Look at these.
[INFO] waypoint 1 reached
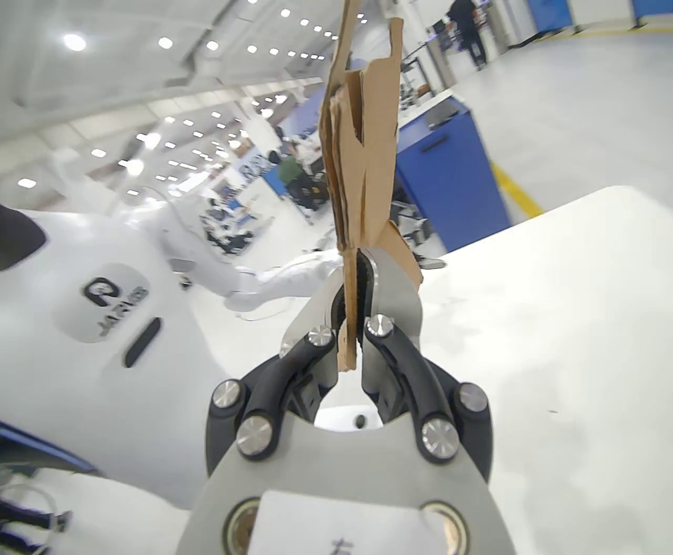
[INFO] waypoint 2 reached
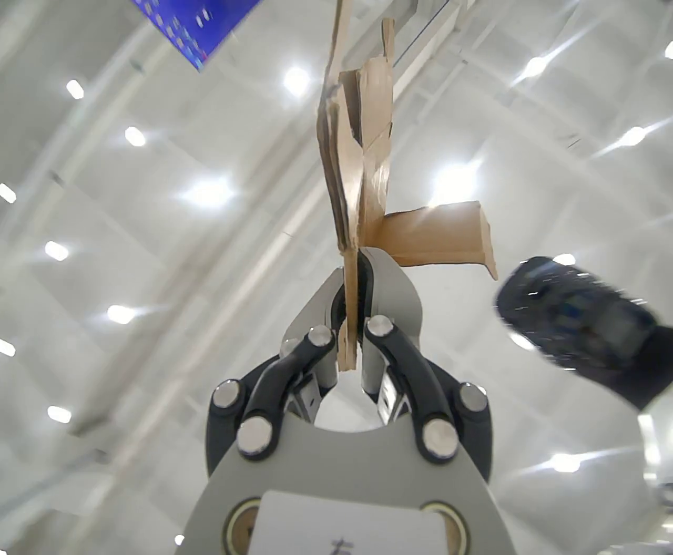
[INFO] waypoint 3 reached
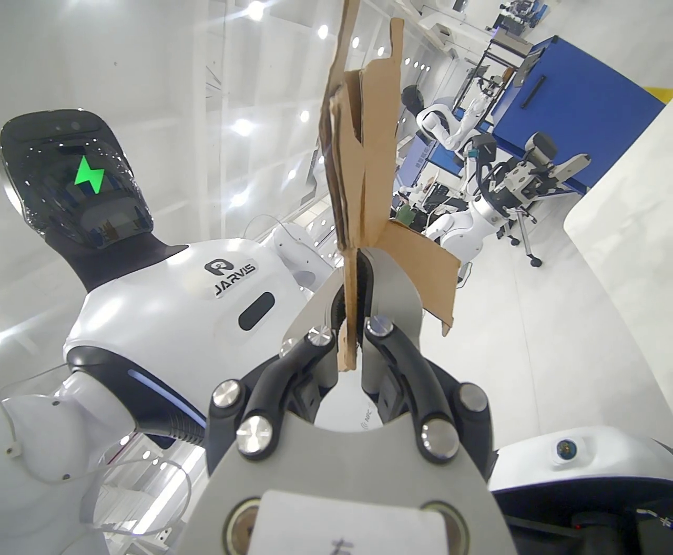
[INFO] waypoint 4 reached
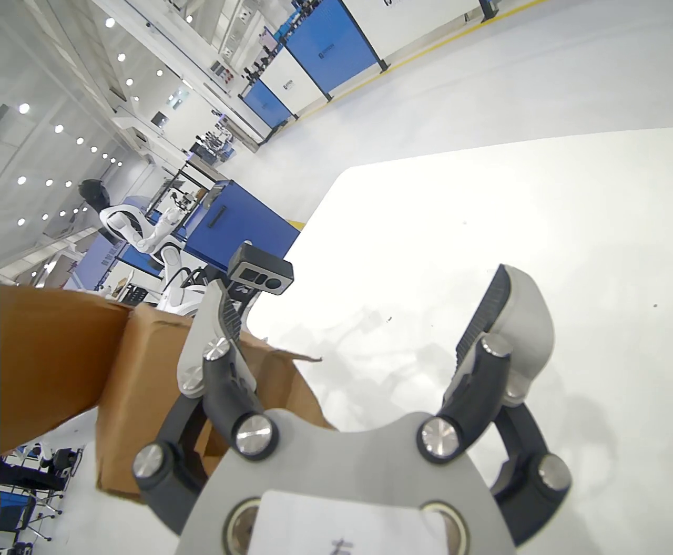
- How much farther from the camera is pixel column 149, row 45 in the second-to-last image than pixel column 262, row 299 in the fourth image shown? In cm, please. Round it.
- 231 centimeters
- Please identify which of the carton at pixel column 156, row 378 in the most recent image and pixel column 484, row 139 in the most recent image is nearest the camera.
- the carton at pixel column 156, row 378 in the most recent image
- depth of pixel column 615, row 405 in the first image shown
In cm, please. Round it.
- 34 centimeters
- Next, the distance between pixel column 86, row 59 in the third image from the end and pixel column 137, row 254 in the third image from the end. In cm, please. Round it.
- 282 centimeters
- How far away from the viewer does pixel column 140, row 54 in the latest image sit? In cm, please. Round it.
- 445 centimeters
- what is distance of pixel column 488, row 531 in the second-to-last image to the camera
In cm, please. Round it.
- 4 centimeters
